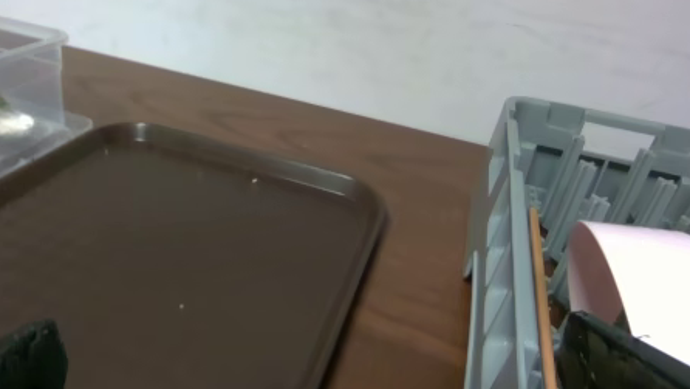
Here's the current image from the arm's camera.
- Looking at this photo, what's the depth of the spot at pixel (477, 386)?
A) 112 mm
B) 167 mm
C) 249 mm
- C) 249 mm
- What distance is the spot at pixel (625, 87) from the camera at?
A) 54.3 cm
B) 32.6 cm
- A) 54.3 cm
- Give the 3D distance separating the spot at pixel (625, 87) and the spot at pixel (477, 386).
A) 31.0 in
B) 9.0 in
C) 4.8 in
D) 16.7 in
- D) 16.7 in
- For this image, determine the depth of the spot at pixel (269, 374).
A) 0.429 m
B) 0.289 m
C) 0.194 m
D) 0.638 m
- B) 0.289 m
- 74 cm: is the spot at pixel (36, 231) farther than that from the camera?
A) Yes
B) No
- B) No
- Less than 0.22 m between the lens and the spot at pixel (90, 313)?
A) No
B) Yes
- A) No
